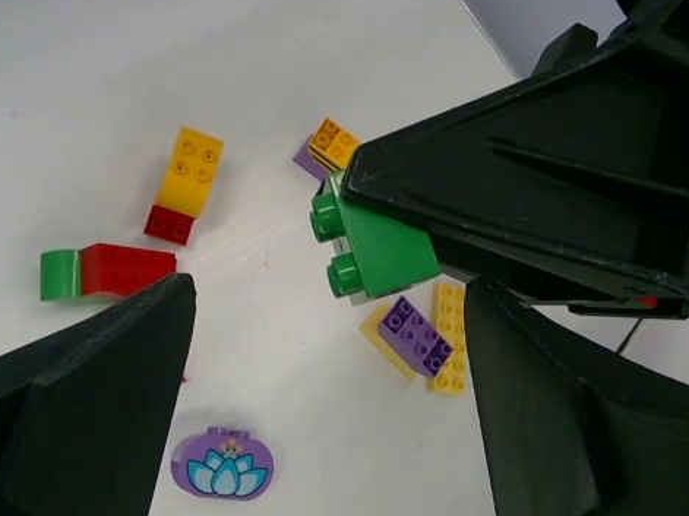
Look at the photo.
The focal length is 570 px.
Q: Would pulling the green brick at 62,282 toward the purple brick at 405,329 mean dragging it to the left in the image?
A: no
Q: Which half of the photo should I crop off to keep the green brick at 62,282, right or left?
A: right
